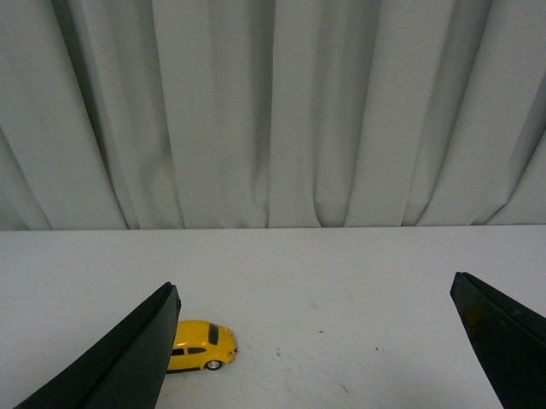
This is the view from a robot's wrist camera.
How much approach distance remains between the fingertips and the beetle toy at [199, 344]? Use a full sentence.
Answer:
Only counting the approach direction, the beetle toy at [199, 344] is forward of the fingertip plane by 154 mm.
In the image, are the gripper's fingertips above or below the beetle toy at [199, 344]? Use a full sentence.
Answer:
In the image, the gripper's fingertips are above the beetle toy at [199, 344].
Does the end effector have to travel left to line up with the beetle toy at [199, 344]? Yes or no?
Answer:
yes
